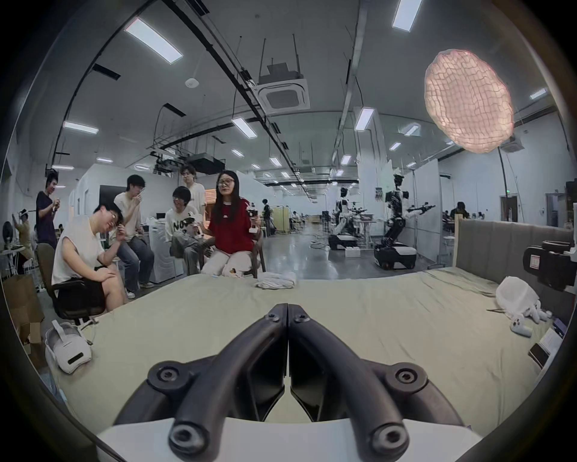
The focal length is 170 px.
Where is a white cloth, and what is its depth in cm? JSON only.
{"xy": [267, 279], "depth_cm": 92.7}
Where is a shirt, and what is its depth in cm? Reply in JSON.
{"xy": [231, 235], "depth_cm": 135.7}
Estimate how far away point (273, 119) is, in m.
6.026
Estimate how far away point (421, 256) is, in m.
2.701
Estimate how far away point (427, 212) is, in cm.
244.0
